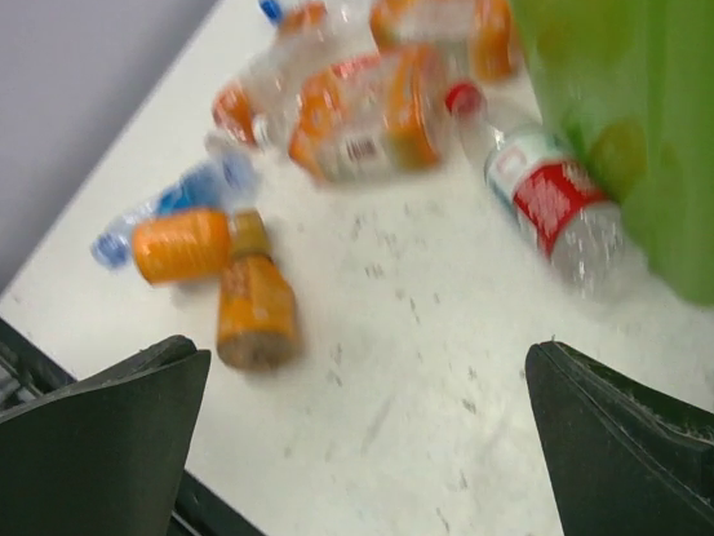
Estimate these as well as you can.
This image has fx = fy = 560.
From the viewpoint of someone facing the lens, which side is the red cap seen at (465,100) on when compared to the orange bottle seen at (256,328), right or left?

Left

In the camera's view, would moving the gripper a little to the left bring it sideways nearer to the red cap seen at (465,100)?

No

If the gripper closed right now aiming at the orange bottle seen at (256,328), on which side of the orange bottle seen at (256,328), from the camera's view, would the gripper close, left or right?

Right

